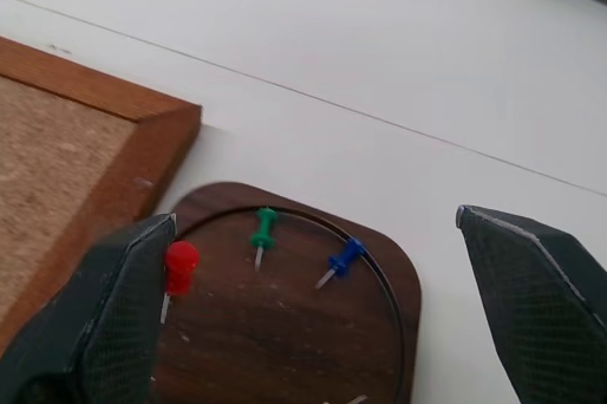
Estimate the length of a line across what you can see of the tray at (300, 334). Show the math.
True size ≈ 7.8 cm
Edge pixels: (168, 318), (415, 348)
Size in the image = √((415 - 168)² + (348 - 318)²) = 249 px
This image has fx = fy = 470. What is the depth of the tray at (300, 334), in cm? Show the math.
Distance = focal length · true size / size in the image = 470 · 7.8 / 249 = 14.7 cm
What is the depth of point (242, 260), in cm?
15.4
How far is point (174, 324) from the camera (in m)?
0.137
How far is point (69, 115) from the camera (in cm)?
17.2
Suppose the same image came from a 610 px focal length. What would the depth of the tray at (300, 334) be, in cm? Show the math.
Distance = focal length · true size / size in the image = 610 · 7.8 / 249 = 19.1 cm
